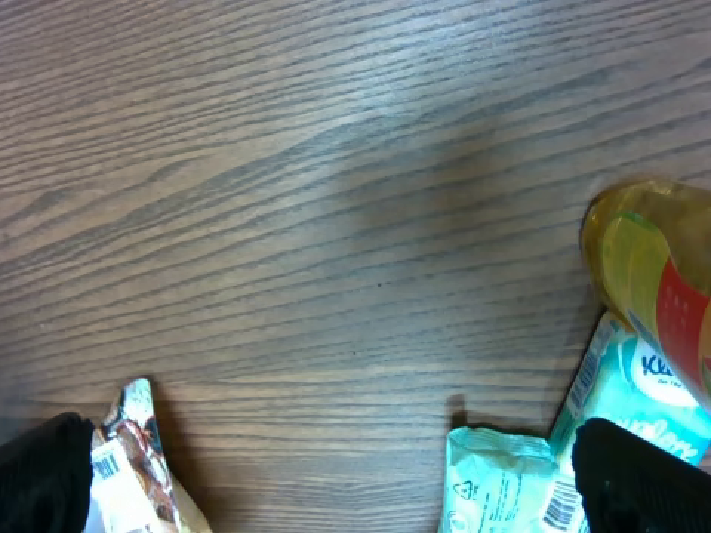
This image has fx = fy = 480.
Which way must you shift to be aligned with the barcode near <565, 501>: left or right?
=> Right!
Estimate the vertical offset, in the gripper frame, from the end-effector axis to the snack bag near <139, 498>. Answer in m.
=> It's 0.145 m down in the gripper's frame.
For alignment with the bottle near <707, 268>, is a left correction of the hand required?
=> nope
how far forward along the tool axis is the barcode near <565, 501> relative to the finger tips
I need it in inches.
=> Approximately 3.4 in.
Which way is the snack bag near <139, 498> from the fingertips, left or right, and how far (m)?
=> Should be 0.109 m to the left.
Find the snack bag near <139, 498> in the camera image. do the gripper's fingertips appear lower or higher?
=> The gripper's fingertips are higher in the camera image.
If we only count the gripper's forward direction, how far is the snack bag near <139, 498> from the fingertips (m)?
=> Close to 0.105 m.
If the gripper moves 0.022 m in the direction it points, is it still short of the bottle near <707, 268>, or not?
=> yep
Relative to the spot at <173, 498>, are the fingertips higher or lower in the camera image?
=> The fingertips are higher in the camera image.
